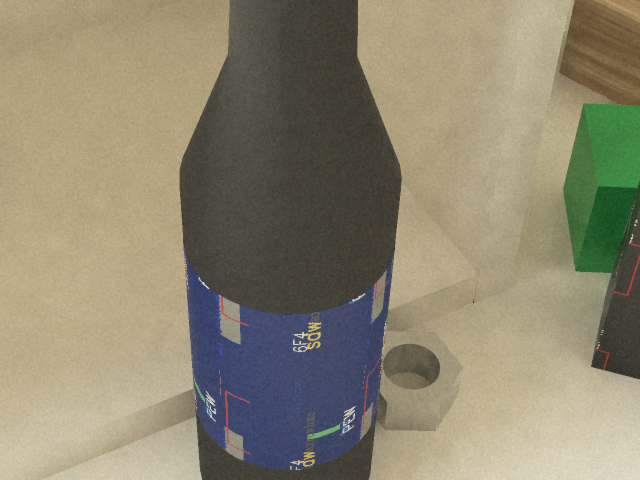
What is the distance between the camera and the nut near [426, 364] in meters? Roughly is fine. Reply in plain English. By my estimate, the nut near [426, 364] is 0.46 metres from the camera.
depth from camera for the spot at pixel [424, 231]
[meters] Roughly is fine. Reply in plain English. The spot at pixel [424, 231] appears at a camera distance of 0.49 metres.
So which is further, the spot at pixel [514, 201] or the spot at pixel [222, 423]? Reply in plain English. Ranking the spot at pixel [514, 201] and the spot at pixel [222, 423] by depth, the farther comes out as the spot at pixel [514, 201].
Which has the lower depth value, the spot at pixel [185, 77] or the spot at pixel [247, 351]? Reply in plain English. Weighing the spot at pixel [185, 77] against the spot at pixel [247, 351] for camera distance, the nearer is the spot at pixel [247, 351].
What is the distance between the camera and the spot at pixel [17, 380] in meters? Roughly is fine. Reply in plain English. The distance from the camera to the spot at pixel [17, 380] comes out to 0.44 metres.
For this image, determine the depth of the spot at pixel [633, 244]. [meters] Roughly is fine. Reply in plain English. The distance between the lens and the spot at pixel [633, 244] is 0.42 metres.
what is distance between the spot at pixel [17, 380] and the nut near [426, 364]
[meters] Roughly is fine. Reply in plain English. Taking depth into account, the spot at pixel [17, 380] and the nut near [426, 364] are 0.15 metres apart.
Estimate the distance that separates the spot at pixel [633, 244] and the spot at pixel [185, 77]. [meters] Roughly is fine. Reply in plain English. Measured point to point, the spot at pixel [633, 244] and the spot at pixel [185, 77] are 0.22 metres apart.
